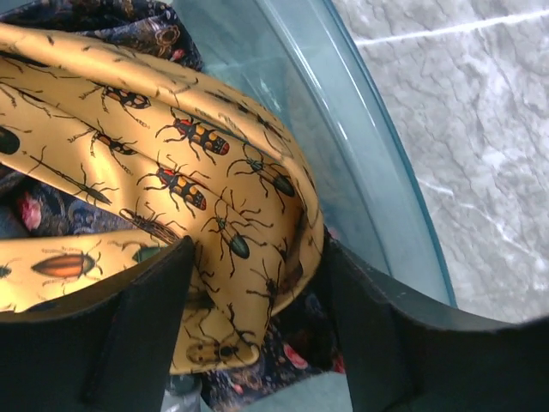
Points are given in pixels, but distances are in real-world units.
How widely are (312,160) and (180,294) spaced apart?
9.4 centimetres

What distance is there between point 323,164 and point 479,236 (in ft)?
0.331

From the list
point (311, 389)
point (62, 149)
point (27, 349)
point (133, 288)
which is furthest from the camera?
point (311, 389)

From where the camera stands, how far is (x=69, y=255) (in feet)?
0.498

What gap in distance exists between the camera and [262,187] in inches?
5.06

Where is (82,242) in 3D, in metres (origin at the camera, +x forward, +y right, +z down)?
(0.154, -0.088, 0.016)

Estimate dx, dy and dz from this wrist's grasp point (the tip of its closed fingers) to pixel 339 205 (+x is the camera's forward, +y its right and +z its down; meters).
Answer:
(0.035, 0.042, -0.019)

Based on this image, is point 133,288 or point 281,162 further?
point 281,162

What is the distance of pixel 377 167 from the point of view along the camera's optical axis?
18.1 centimetres

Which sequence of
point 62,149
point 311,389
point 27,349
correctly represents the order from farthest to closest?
1. point 311,389
2. point 62,149
3. point 27,349

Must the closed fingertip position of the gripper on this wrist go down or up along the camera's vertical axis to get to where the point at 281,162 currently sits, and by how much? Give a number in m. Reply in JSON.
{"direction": "up", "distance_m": 0.033}

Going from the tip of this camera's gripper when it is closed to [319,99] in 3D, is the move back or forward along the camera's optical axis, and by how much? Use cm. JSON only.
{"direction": "forward", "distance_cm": 2.4}

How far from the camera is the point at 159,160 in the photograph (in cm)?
13.5

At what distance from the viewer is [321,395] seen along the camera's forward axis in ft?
0.672

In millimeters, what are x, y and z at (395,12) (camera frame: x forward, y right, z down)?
(168, 61, -99)

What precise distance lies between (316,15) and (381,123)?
6.3 centimetres

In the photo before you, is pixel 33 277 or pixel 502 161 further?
pixel 502 161

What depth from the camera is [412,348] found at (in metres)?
0.061

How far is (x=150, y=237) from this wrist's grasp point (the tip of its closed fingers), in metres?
0.051

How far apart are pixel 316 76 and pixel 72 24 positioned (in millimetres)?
109

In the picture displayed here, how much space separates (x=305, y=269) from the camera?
0.427 ft

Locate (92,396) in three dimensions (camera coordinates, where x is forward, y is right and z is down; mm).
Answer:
(73, -40, 42)

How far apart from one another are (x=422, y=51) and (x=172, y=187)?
143mm

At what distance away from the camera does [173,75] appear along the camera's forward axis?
4.35 inches

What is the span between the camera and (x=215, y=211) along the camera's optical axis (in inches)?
5.27

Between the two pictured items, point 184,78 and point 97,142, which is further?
point 97,142

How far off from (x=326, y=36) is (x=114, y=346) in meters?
0.162
